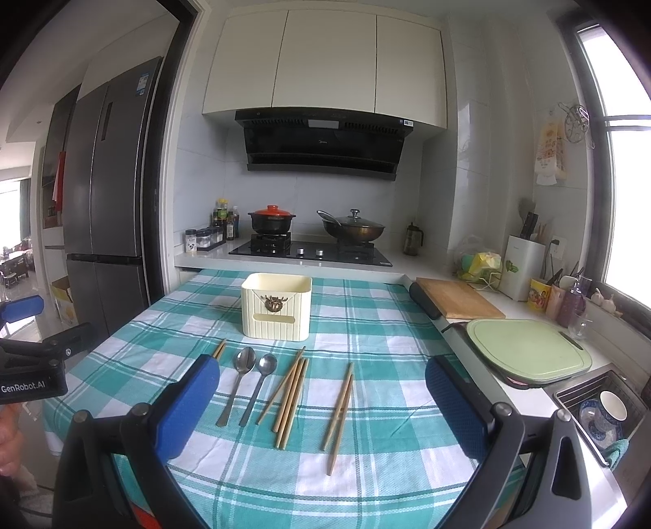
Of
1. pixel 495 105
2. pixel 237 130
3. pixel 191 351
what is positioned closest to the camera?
pixel 191 351

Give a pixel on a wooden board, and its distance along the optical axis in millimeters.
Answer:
(460, 299), 696 millimeters

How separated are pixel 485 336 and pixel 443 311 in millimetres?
153

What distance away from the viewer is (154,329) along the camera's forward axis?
543mm

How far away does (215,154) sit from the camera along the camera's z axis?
4.172ft

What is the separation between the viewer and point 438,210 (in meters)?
1.172

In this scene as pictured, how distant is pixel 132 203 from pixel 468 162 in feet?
5.210

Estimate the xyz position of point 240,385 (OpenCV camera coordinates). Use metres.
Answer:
(-0.150, 0.192, 0.418)

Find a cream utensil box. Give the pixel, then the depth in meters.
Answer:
(277, 307), 0.552 meters

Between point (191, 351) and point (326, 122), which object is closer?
point (191, 351)

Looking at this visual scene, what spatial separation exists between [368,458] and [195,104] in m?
1.456

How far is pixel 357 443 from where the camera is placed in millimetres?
315

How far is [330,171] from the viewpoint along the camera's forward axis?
138.3 centimetres

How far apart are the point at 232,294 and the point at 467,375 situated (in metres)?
0.742

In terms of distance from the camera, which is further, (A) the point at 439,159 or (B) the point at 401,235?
(B) the point at 401,235

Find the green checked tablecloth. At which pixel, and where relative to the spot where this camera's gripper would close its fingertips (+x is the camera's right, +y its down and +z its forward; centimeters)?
(379, 468), offset (7.8, 22.1, 13.9)

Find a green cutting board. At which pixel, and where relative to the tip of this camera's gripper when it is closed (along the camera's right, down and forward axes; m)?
[529, 352], offset (0.483, 0.128, 0.284)

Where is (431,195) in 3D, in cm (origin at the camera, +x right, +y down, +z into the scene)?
(61.9, -48.6, 125.2)

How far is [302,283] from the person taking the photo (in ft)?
2.157

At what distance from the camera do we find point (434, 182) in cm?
120.0

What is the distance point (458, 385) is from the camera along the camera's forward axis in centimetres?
8.5
